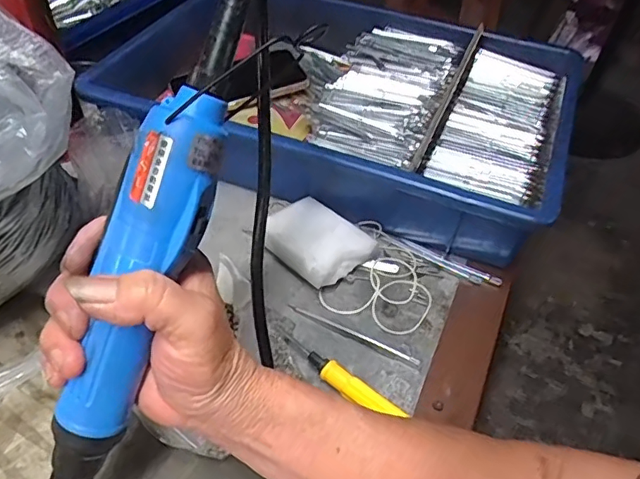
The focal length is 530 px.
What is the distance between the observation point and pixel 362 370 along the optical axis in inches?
14.82

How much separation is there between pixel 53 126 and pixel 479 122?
0.355 meters

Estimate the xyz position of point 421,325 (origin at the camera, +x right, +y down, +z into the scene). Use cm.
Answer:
(7.7, 6.5, 40.2)

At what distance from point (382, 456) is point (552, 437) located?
889mm

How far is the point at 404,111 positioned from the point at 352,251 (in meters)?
0.172

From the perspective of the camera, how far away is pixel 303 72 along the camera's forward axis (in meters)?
0.588

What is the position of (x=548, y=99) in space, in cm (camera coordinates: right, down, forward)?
(22.5, -13.8, 52.4)

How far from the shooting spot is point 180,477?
0.321 m

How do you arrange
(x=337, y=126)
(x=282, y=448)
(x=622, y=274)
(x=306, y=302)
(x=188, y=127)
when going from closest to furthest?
1. (x=188, y=127)
2. (x=282, y=448)
3. (x=306, y=302)
4. (x=337, y=126)
5. (x=622, y=274)

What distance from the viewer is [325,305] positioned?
0.413 meters

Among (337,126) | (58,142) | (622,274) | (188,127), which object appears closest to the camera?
(188,127)

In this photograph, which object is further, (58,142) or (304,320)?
(304,320)

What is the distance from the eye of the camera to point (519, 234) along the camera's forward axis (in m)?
0.393

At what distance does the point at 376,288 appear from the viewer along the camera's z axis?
425mm

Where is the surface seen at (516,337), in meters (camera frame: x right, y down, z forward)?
(0.418, 0.209, 1.128)

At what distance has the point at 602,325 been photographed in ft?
3.661

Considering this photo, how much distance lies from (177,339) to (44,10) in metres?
0.346

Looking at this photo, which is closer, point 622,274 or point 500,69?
point 500,69

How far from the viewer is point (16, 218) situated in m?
0.309

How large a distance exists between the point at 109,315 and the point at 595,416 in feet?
3.422

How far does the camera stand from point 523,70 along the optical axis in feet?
1.769

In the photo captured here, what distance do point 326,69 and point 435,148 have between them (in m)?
0.212

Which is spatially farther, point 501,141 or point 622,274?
point 622,274
